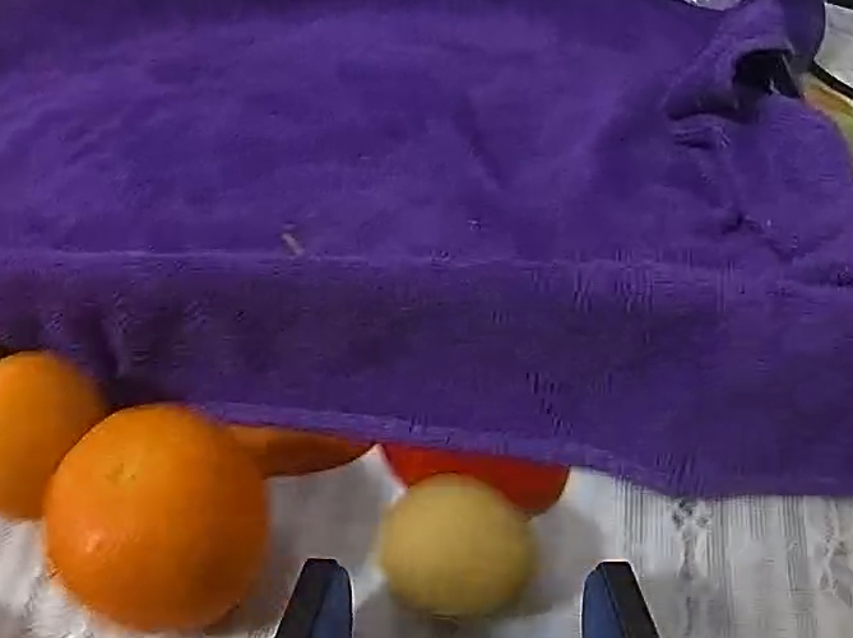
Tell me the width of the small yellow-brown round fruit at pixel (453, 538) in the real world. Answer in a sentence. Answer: To grasp the small yellow-brown round fruit at pixel (453, 538), the gripper must open about 2.5 centimeters.
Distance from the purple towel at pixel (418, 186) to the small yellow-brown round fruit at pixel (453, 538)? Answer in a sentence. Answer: As the crow flies, the small yellow-brown round fruit at pixel (453, 538) to the purple towel at pixel (418, 186) is 11.1 centimeters.
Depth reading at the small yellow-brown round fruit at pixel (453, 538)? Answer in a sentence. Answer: The small yellow-brown round fruit at pixel (453, 538) lies at roughly 12.1 centimeters from the camera.
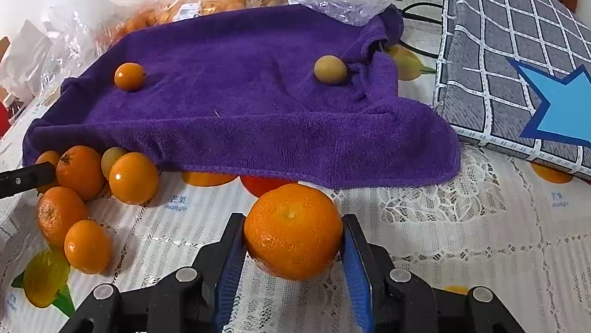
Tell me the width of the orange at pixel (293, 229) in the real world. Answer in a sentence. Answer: To grasp the orange at pixel (293, 229), the gripper must open about 3.7 centimeters.
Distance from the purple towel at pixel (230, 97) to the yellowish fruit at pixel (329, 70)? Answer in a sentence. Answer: As the crow flies, the yellowish fruit at pixel (329, 70) to the purple towel at pixel (230, 97) is 8.4 centimeters.
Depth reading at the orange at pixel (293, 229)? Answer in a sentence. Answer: The orange at pixel (293, 229) lies at roughly 10.1 centimeters from the camera.
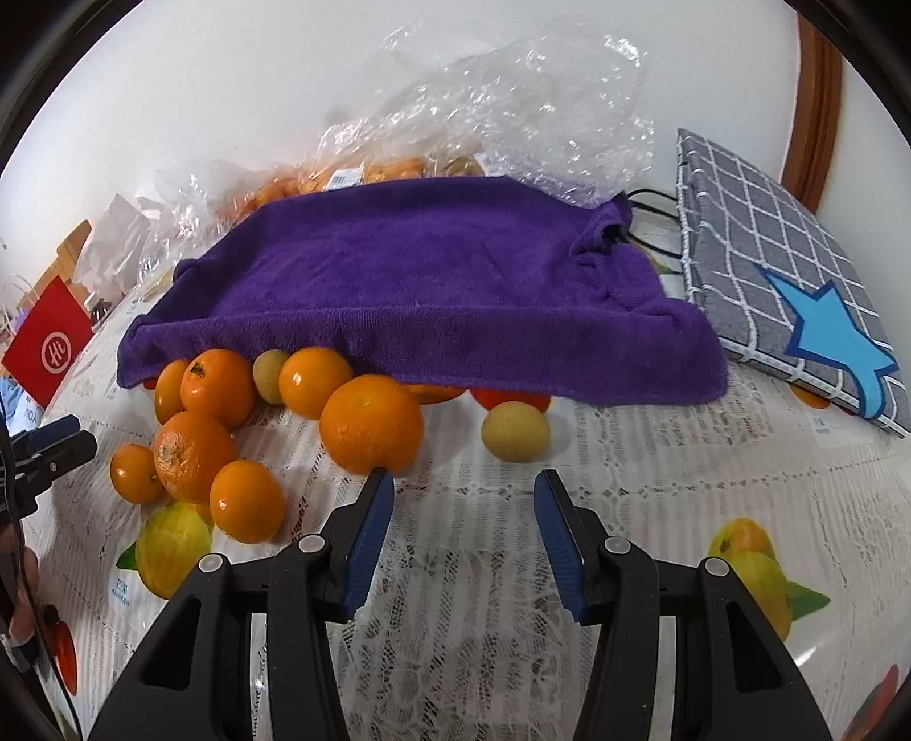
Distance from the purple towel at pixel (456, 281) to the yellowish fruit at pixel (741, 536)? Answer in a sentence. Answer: As the crow flies, the yellowish fruit at pixel (741, 536) to the purple towel at pixel (456, 281) is 20.6 centimeters.
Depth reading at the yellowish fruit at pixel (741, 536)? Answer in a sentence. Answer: The yellowish fruit at pixel (741, 536) lies at roughly 10.1 centimeters from the camera.
